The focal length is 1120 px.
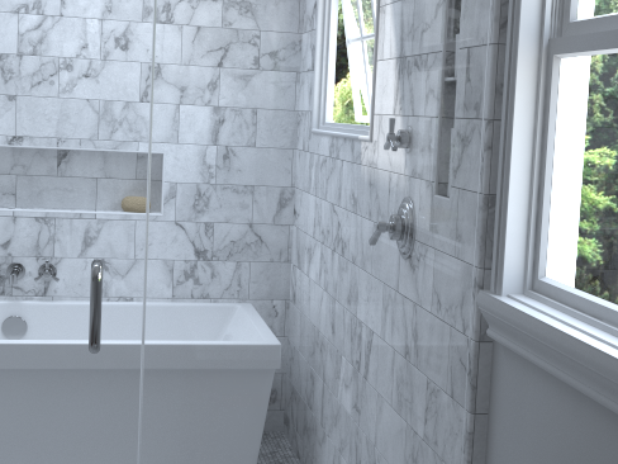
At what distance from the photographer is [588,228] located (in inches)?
500

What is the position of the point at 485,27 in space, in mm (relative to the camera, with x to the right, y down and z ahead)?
(897, -1038, 5652)

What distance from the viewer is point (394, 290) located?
540cm

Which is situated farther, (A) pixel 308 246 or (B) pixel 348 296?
(A) pixel 308 246

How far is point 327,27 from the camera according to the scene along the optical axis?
6.89 m

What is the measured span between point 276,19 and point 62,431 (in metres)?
3.07

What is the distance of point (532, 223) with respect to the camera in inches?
91.3

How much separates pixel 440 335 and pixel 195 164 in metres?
2.16

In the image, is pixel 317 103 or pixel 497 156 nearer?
pixel 497 156

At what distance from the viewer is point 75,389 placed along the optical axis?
5314 mm

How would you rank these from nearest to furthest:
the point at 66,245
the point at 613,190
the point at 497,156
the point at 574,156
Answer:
the point at 497,156
the point at 574,156
the point at 66,245
the point at 613,190

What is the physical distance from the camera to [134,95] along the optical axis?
6.63 m

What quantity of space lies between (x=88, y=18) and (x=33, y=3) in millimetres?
318

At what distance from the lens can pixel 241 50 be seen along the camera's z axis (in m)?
6.96

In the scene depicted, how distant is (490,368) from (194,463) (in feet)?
10.7

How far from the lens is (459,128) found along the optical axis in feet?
18.0

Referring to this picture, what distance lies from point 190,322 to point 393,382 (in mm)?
1508

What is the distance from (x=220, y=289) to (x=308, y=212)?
67cm

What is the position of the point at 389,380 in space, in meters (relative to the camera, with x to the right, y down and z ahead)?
(0.38, 0.70, 5.25)

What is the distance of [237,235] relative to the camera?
21.6 ft

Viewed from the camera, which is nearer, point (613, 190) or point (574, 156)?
point (574, 156)

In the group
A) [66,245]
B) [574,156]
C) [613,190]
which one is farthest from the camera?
[613,190]

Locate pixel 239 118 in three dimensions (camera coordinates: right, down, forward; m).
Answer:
(-0.41, -0.69, 6.81)
